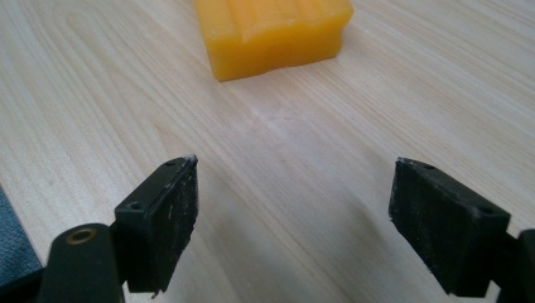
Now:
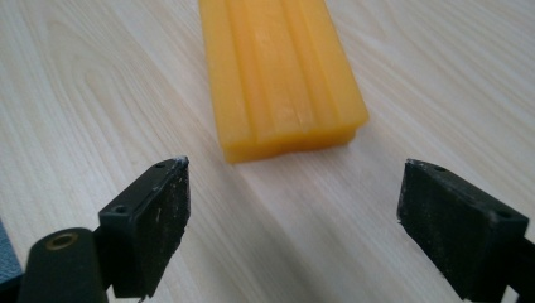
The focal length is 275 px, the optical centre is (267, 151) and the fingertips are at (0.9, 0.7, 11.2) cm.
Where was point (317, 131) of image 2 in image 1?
[302, 25]
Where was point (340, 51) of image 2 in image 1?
out of view
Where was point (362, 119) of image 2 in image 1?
[347, 12]
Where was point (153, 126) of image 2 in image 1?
[138, 57]
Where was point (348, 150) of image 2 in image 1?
[340, 64]
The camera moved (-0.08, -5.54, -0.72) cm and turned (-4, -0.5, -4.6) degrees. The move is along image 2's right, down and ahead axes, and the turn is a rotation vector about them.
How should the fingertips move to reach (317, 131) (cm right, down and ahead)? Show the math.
Match in image 1: (302, 25)
Lens distortion: small
Corrected for the turn = (302, 25) rotated by (4, 0.5, 4.6) degrees = (317, 4)
Shift in y = 4 - 131 = -127 px
Pixels from centre = 4 - 151 = -147 px
Depth = (focal length * move down - pixels from centre * move ahead) / shift = (275 * (-5.54) - (-147) * (-0.72)) / (-127) = (-1523.5 - 105.84) / (-127) = -1629.34 / (-127) = 12.8 cm
Right of the camera = (x - centre x) * depth / focal length = (317 - 267) * 12.8 / 275 = 2.3 cm
Down from the camera = (y - centre y) * depth / focal length = (131 - 151) * 12.8 / 275 = -0.9 cm
Offset = (right, down, depth) - fingertips = (2.3, -0.9, 12.8) - (0.9, 0.7, 11.2) = (1.4, -1.6, 1.6) cm
Between the fingers? no
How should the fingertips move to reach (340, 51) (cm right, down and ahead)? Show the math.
Match in image 1: out of view, so can't triangulate
Depth: about 14.4 cm
Right of the camera = (x - centre x) * depth / focal length = (340 - 267) * 14.4 / 275 = 3.8 cm
Down from the camera = (y - centre y) * depth / focal length = (51 - 151) * 14.4 / 275 = -5.2 cm
Offset = (right, down, depth) - fingertips = (3.8, -5.2, 14.4) - (0.9, 0.7, 11.2) = (2.9, -5.9, 3.2) cm
Between the fingers? no
